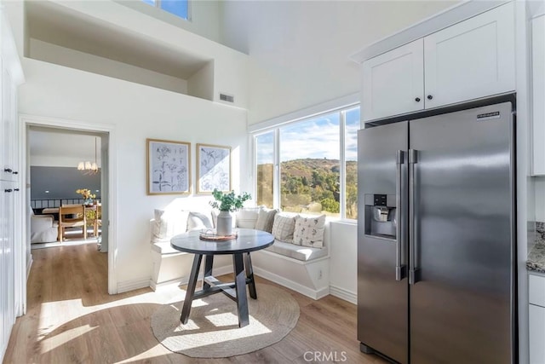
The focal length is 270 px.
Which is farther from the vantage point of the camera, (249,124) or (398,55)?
(249,124)

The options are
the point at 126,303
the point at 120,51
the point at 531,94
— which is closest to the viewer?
the point at 531,94

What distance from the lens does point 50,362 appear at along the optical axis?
204 cm

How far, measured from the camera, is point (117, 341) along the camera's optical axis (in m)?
2.31

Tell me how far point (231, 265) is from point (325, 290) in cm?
162

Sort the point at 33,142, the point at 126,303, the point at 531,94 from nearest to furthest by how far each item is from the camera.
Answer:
the point at 531,94 → the point at 126,303 → the point at 33,142

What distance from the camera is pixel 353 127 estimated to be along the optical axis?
323 centimetres

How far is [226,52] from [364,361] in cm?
448

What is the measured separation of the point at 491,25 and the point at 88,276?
510 cm

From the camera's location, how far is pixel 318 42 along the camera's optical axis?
11.4ft

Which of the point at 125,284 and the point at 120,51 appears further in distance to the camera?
the point at 120,51

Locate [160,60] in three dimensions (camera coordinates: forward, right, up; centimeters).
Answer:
(433, -178, 192)

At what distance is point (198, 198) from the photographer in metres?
4.18

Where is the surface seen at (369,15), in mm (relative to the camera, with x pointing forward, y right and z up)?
(2934, 1041, 1788)

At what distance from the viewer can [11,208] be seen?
2.38 m

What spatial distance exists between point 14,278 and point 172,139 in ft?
7.41

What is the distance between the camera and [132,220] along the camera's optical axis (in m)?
3.54

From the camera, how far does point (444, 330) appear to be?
5.64ft

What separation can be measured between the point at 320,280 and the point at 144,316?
193 centimetres

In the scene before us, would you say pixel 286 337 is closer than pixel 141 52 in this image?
Yes

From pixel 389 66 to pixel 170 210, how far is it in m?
3.19

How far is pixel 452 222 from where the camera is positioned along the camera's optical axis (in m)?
1.70

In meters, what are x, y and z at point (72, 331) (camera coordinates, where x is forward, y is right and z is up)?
(2.46, -1.80, -1.34)
